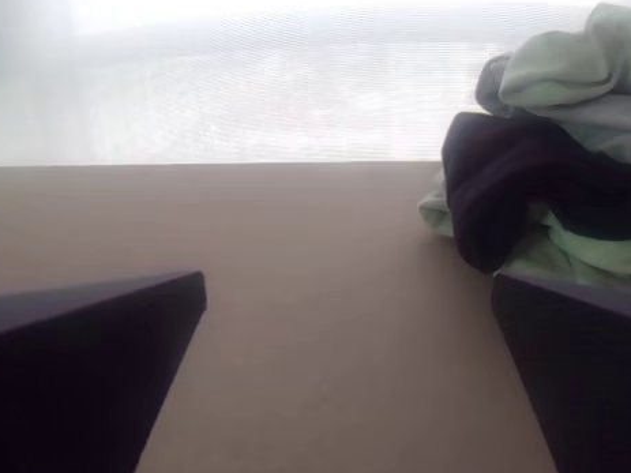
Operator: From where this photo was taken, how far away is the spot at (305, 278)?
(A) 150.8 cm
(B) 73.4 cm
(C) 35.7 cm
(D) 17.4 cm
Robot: (C) 35.7 cm
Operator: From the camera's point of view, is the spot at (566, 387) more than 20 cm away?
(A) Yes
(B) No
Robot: (B) No
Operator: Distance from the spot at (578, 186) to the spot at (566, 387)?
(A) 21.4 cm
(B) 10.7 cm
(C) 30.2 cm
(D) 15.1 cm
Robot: (A) 21.4 cm
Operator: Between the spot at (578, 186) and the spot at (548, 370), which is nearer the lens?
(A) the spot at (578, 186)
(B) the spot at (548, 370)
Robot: (B) the spot at (548, 370)
